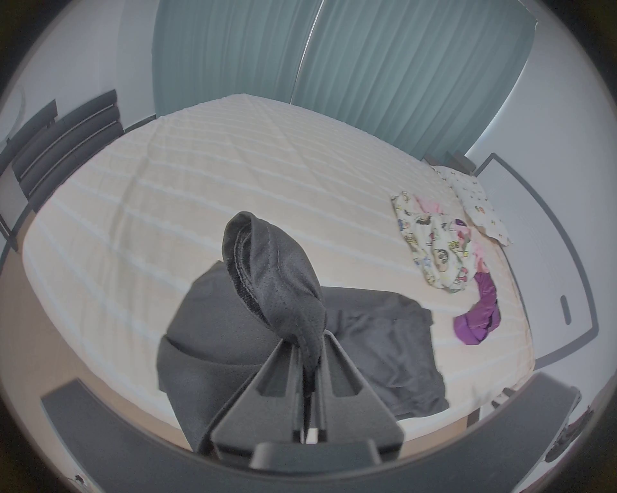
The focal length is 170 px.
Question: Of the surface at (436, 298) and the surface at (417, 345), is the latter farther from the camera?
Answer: No.

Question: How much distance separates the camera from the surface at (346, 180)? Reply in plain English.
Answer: The depth is 462 mm.

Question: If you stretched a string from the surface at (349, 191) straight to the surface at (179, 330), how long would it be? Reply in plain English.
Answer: Roughly 456 mm.

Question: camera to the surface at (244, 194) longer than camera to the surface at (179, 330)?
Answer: Yes.

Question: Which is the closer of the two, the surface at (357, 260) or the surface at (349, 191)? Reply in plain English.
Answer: The surface at (357, 260), I think.

